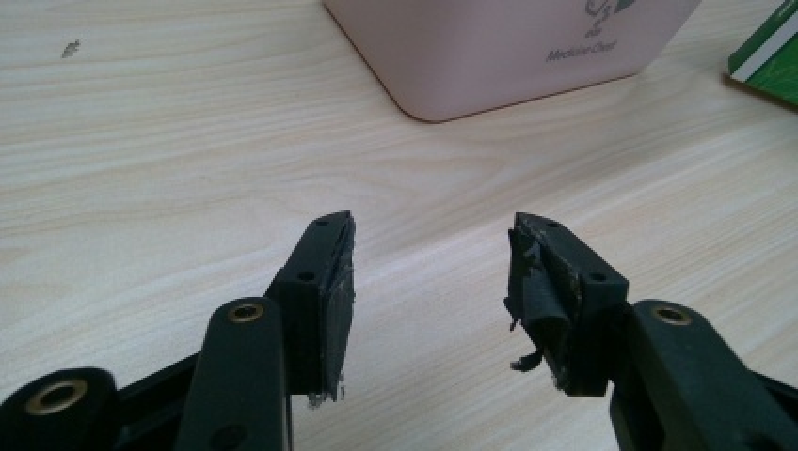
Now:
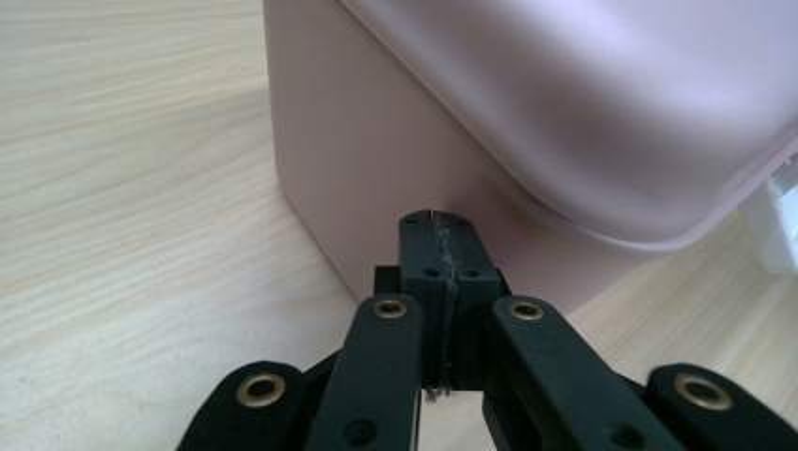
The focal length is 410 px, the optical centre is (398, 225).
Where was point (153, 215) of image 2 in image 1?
[297, 81]
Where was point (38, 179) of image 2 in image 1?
[207, 44]
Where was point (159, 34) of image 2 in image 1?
out of view
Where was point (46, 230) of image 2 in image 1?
[214, 80]
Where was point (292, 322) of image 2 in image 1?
[416, 176]
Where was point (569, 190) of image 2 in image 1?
out of view
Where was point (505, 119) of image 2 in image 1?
out of view
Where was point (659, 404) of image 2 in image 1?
on the gripper
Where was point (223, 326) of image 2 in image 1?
[357, 169]
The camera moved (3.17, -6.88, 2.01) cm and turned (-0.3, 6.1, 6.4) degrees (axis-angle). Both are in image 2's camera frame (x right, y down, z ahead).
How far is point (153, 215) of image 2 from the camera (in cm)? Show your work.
Match in image 1: (297, 81)
Lens distortion: small
With the camera's turn undone = (297, 81) rotated by (0.3, -6.1, -6.4) degrees = (233, 89)
Parallax in y = 89 − 215 = -126 px
Pixels from centre = 89 − 225 = -136 px
Depth = (focal length × move down − pixels from centre × move ahead) ÷ parallax = (410 × (-6.88) − (-136) × 2.01) ÷ (-126) = (-2820.8 − (-273.36)) ÷ (-126) = -2547.44 ÷ (-126) = 20.2 cm
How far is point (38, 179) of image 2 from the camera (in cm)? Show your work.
Match in image 1: (207, 44)
Lens distortion: small
With the camera's turn undone = (207, 44) rotated by (0.3, -6.1, -6.4) degrees = (130, 57)
Parallax in y = 57 − 179 = -122 px
Pixels from centre = 57 − 225 = -168 px
Depth = (focal length × move down − pixels from centre × move ahead) ÷ parallax = (410 × (-6.88) − (-168) × 2.01) ÷ (-122) = (-2820.8 − (-337.68)) ÷ (-122) = -2483.12 ÷ (-122) = 20.4 cm
